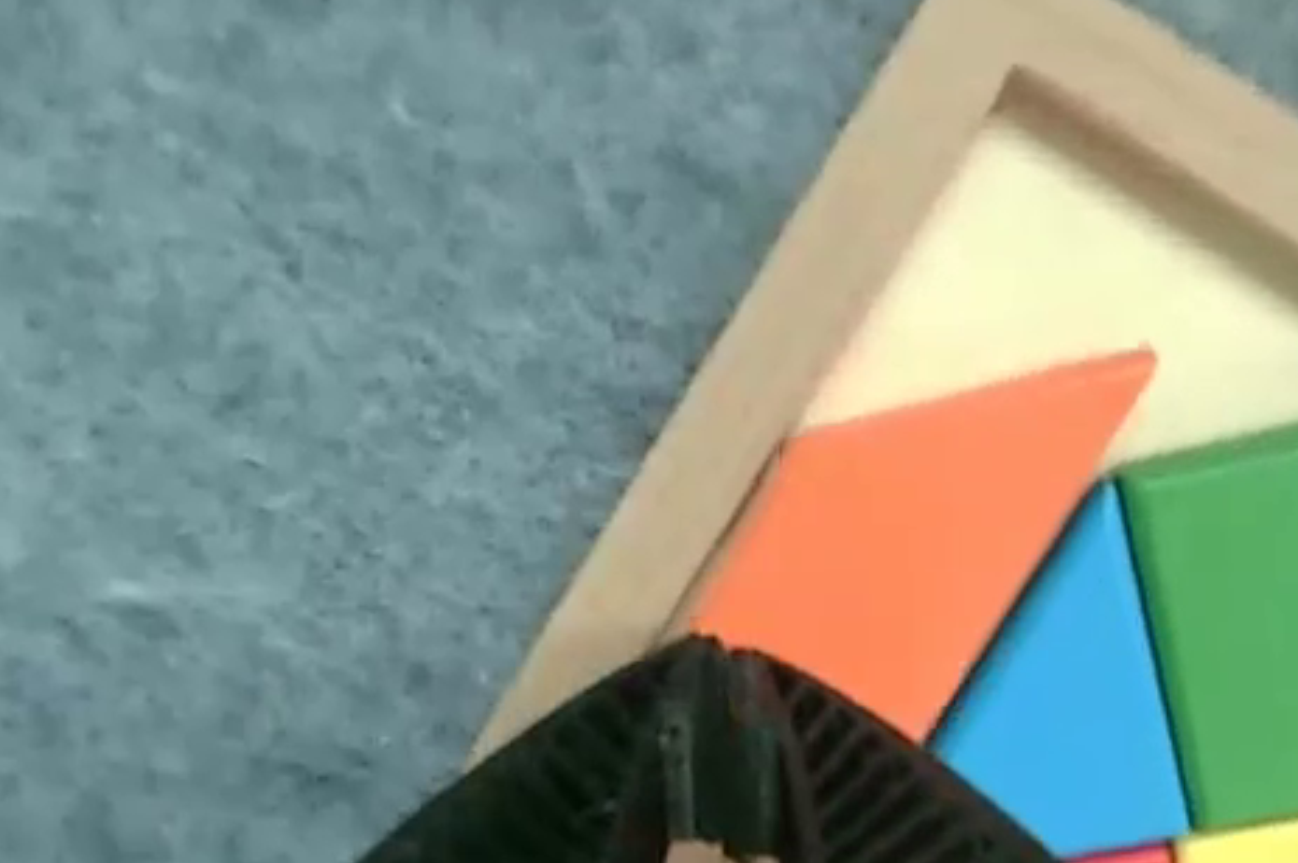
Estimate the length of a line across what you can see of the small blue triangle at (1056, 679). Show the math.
Physical span: about 1.9 cm
Edges: (954, 701), (1154, 658)
Span in the image = sqrt((1154 - 954)^2 + (701 - 658)^2) = 205 px
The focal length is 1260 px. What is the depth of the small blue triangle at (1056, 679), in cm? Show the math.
Depth = focal length * physical span / span in the image = 1260 * 1.9 / 205 = 11.7 cm
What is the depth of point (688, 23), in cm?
12.3
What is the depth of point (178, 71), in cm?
12.7
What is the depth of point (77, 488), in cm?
13.4
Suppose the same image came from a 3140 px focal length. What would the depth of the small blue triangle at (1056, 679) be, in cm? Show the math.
Depth = focal length * physical span / span in the image = 3140 * 1.9 / 205 = 29.1 cm
